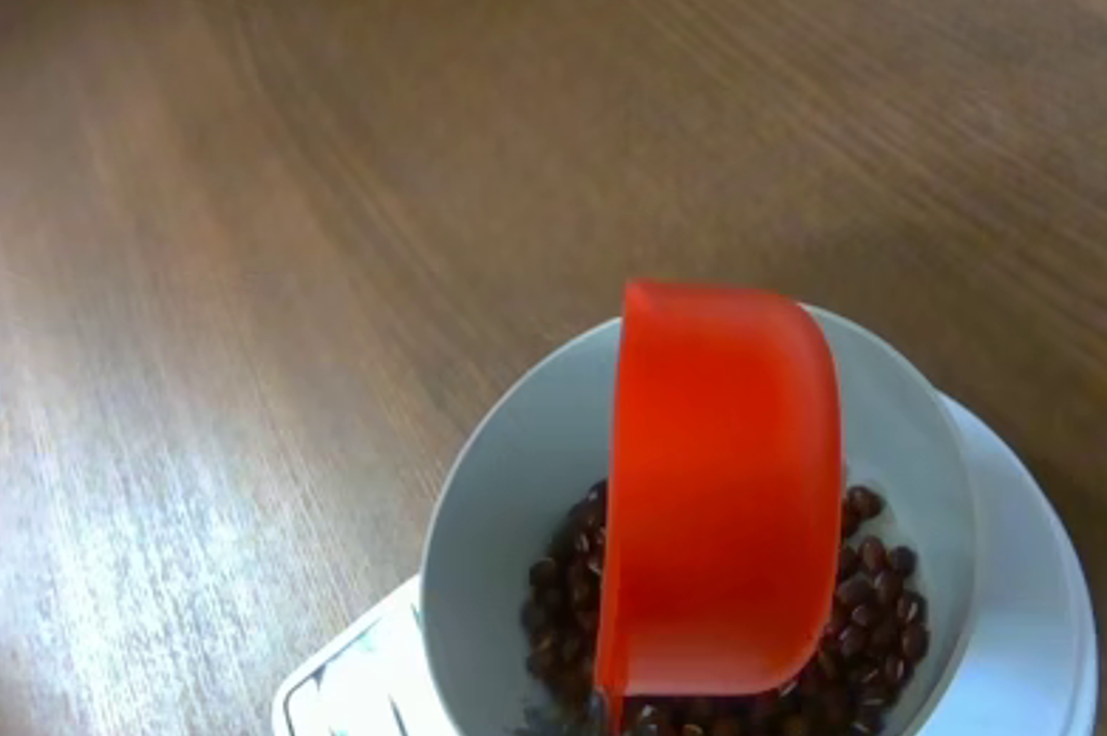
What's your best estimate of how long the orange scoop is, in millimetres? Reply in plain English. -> Probably 48 mm.
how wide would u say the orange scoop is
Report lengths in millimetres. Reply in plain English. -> I'd estimate 26 mm.
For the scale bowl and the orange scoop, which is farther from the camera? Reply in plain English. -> The scale bowl is further away.
